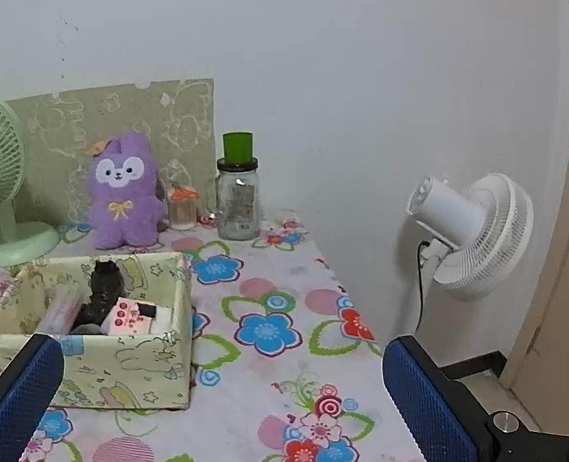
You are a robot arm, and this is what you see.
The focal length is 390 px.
Distance of pixel (515,398) from camera < 500mm?
no

How far from the camera would you say pixel (517,293) is? No need to be exact.
1138mm

Give the depth of pixel (525,262) relative to the camera. No need to be exact.
1086mm

